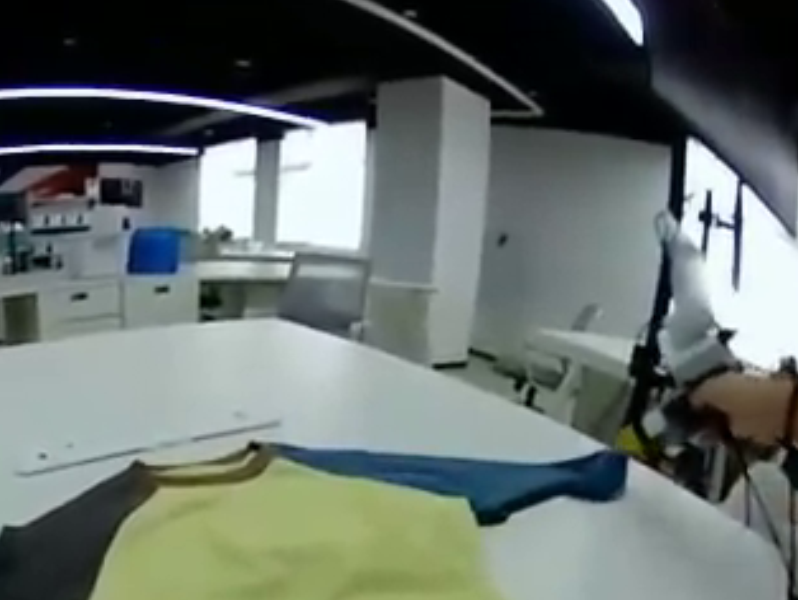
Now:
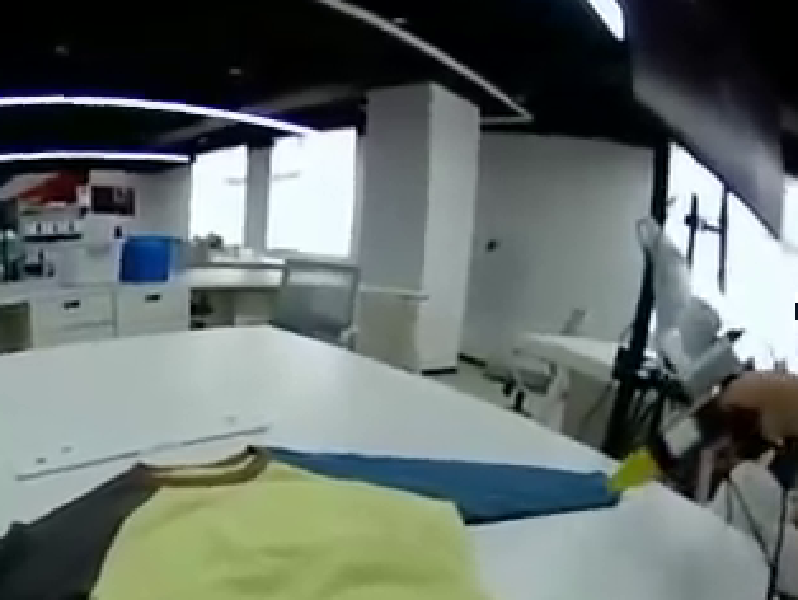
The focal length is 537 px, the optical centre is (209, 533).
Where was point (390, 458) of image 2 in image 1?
[399, 455]
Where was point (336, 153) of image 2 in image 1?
[346, 146]
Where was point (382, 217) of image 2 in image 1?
[392, 210]
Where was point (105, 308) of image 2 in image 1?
[112, 301]
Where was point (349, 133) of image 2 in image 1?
[359, 126]
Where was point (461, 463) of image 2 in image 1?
[472, 461]
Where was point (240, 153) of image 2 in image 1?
[249, 146]
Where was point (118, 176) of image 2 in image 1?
[126, 169]
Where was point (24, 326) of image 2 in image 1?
[31, 318]
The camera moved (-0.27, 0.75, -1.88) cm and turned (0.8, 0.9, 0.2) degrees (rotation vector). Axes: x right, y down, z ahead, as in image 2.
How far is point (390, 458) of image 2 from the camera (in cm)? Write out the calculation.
Match in image 1: (399, 455)
Lens distortion: too large to triangulate
Depth ≈ 56.1 cm
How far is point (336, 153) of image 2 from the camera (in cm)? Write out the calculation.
Match in image 1: (346, 146)
Lens distortion: too large to triangulate
Depth ≈ 477.3 cm
